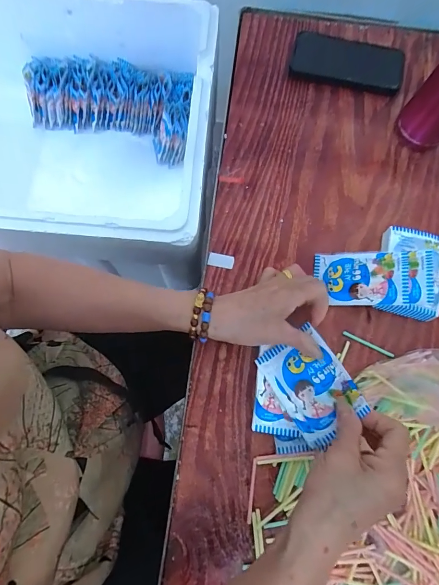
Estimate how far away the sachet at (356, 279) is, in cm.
39.8
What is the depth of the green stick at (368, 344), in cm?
39.9
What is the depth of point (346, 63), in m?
0.49
